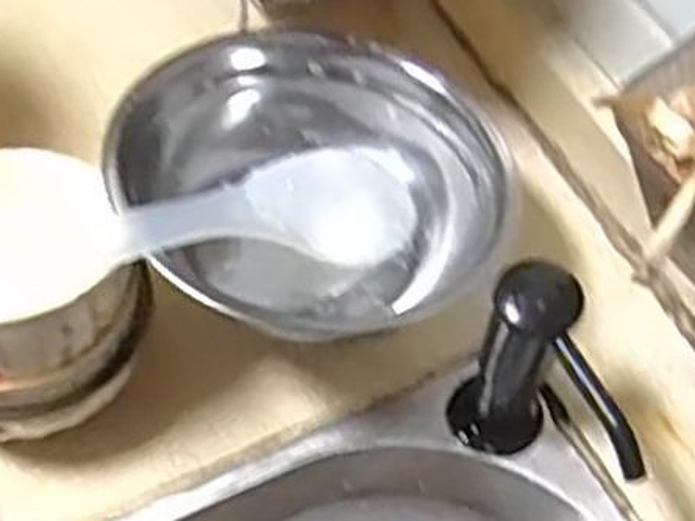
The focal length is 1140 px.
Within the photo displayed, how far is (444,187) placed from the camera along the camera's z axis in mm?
533

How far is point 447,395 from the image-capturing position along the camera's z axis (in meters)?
0.58

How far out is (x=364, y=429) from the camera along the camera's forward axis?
0.56 m

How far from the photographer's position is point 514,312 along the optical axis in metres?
0.48

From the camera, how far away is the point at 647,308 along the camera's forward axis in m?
0.60

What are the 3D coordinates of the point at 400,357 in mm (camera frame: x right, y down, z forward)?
(27, 50, 575)

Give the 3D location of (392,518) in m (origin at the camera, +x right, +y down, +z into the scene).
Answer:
(0.023, 0.129, 0.561)

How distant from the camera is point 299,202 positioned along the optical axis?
1.839ft

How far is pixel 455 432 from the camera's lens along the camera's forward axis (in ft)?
1.88

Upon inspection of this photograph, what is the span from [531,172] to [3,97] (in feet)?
1.00

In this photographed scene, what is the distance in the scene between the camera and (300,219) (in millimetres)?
553

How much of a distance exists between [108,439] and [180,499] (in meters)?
0.05

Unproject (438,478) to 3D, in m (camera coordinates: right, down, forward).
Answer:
(0.045, 0.108, 0.560)

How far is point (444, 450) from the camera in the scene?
1.838ft
